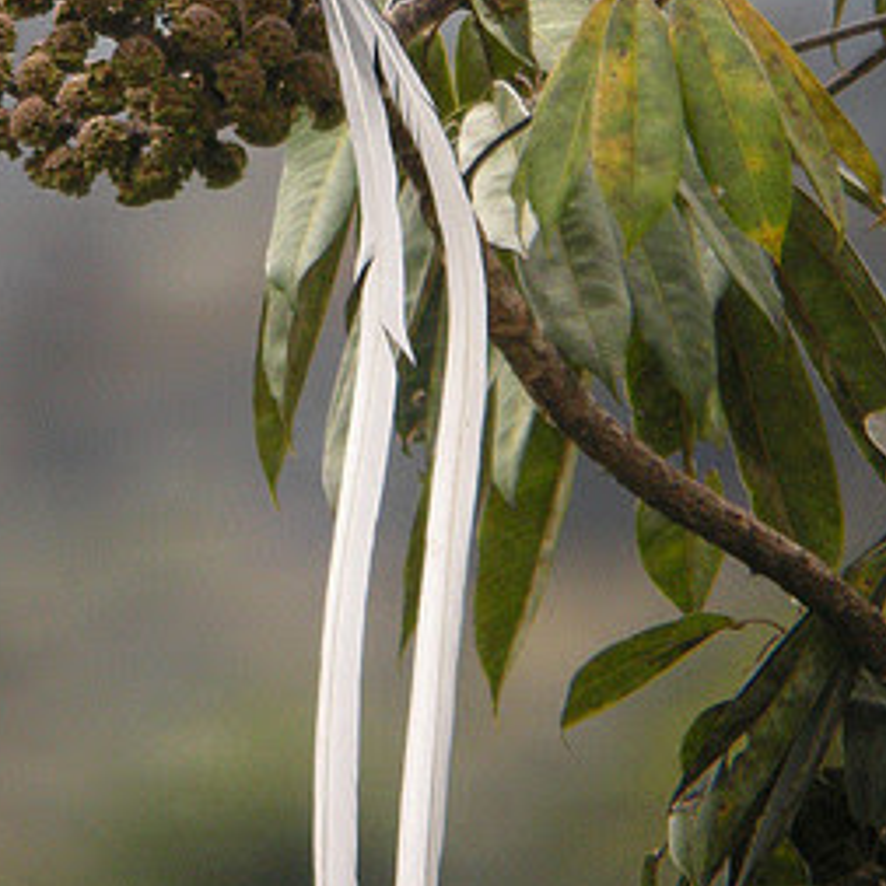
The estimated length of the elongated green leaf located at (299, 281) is 0.2 m.
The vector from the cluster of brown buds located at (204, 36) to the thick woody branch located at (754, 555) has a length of 0.4 m.
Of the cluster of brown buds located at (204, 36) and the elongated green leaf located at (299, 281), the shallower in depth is the cluster of brown buds.
